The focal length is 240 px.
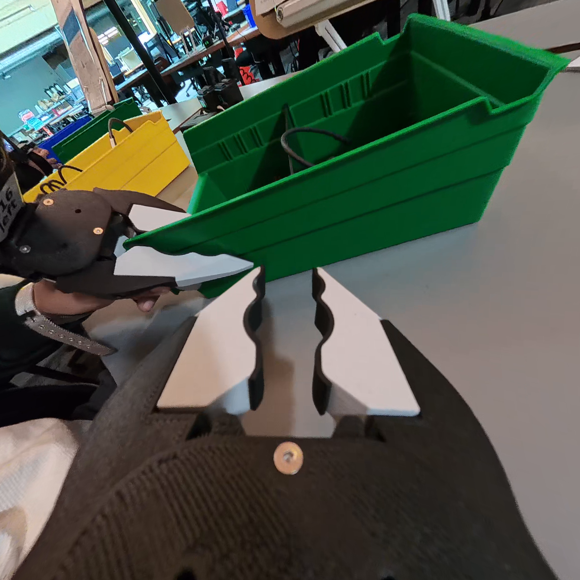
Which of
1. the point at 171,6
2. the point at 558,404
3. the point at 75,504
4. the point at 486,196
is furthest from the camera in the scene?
the point at 171,6

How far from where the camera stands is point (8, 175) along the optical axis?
13.9 centimetres

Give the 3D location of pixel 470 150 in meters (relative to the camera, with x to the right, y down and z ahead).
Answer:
(0.106, -0.082, 0.143)

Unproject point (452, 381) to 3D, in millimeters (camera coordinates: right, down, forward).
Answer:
(98, 55, 147)

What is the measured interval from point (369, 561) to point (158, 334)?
27.6 cm

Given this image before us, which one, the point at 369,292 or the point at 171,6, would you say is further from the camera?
the point at 171,6

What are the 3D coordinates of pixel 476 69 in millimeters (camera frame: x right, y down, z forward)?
(126, -149, 165)

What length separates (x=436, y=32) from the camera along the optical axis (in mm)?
193

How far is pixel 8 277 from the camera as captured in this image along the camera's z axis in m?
0.342

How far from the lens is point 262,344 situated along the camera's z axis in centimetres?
21.1

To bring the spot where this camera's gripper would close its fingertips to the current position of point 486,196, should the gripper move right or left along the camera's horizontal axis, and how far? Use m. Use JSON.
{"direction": "right", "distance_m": 0.141}

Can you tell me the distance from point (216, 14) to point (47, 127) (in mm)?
4872

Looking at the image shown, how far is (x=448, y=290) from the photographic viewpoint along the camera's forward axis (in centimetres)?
17.8

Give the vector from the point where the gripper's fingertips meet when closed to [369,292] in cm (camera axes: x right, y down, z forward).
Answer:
(6.6, 1.6, 4.8)

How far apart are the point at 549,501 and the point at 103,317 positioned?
42.7 cm

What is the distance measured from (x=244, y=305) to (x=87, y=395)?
45.1cm

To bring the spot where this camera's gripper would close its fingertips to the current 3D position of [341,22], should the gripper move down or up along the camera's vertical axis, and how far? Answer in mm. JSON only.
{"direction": "up", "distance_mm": 1497}

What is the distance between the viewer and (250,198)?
16.1cm

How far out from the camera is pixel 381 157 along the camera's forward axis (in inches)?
5.65

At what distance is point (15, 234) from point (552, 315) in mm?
344

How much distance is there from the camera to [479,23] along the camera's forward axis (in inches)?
16.07

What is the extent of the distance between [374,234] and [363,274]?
0.034 meters

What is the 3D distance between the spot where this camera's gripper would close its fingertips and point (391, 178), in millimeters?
86

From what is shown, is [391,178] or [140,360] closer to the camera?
[391,178]

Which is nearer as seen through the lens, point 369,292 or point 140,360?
point 369,292

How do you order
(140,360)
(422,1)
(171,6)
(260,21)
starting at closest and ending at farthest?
(140,360) < (260,21) < (422,1) < (171,6)

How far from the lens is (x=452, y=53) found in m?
0.184
